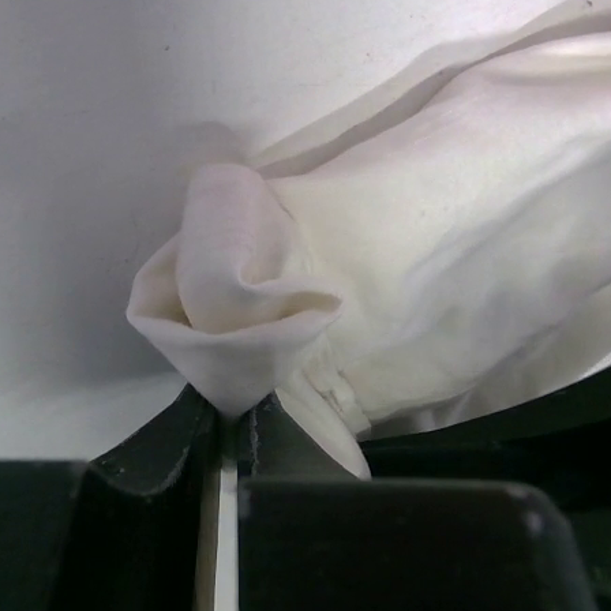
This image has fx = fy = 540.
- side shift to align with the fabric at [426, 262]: 2.0in to the right.
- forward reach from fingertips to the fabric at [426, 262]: 0.7in.
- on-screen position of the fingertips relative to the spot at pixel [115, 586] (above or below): Above.
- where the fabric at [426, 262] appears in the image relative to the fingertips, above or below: Above.
